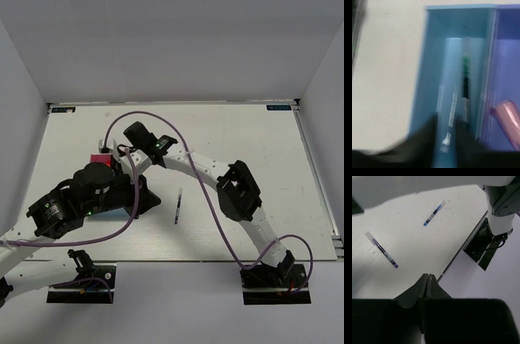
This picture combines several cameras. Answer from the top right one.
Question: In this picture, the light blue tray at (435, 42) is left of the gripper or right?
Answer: Left.

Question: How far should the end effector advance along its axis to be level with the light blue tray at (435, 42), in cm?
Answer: 12.3 cm.

